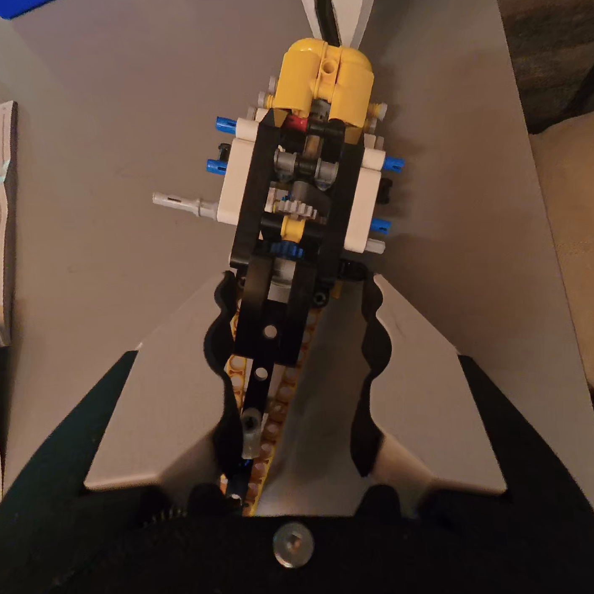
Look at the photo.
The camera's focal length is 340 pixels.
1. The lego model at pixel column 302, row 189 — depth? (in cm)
Its depth is about 13.6 cm.
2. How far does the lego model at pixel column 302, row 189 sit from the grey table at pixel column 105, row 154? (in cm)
Somewhere around 17.6 cm.
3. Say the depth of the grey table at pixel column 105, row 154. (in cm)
Its depth is about 23.8 cm.
